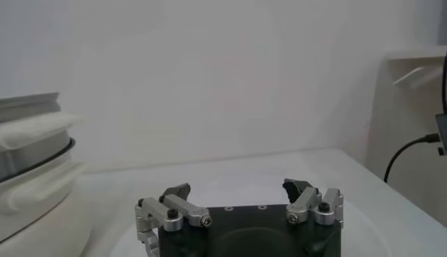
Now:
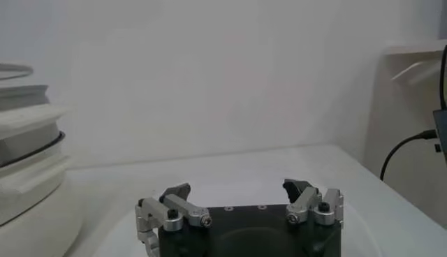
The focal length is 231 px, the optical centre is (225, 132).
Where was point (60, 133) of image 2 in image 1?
[70, 139]
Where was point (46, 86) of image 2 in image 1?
[57, 94]
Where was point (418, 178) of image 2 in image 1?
[420, 181]
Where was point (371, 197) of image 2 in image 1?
[378, 200]
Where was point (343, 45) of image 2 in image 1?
[345, 51]
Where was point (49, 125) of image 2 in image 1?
[61, 132]
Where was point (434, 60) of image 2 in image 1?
[435, 65]
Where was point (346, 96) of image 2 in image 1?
[348, 100]
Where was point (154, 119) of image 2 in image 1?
[158, 125]
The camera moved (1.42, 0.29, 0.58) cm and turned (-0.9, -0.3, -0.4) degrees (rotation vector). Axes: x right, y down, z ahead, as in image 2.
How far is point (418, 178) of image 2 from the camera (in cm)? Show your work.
Match in image 1: (420, 181)
Lens distortion: small
Without the rotation = (420, 181) rotated by (0.9, 0.3, 0.4) degrees = (421, 179)
Shift in x = 421 − 418 = 3 px, too small to triangulate
Depth by eye ≈ 55.5 cm
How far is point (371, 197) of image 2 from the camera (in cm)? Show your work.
Match in image 1: (378, 200)
Lens distortion: small
Without the rotation = (378, 200) rotated by (0.9, 0.3, 0.4) degrees = (379, 197)
Shift in x = 379 − 371 = 8 px, too small to triangulate
Depth by eye ≈ 35.5 cm
